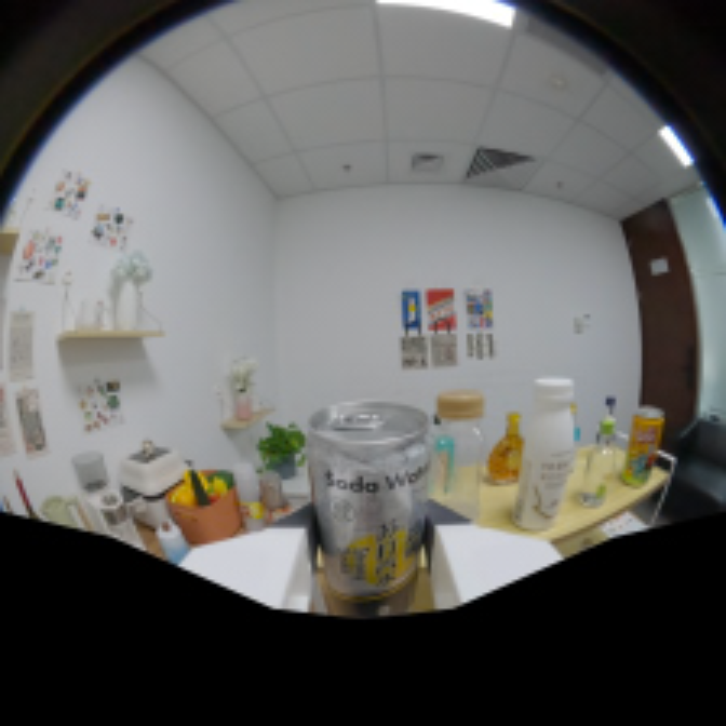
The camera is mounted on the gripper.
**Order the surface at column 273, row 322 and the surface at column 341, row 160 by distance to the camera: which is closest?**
The surface at column 341, row 160

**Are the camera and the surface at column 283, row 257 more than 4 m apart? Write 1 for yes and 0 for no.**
0

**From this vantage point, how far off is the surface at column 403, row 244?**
1.96 m

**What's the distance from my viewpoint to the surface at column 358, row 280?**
2.01 m

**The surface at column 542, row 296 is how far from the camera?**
1.88 m

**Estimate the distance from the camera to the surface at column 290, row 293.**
2.06 m

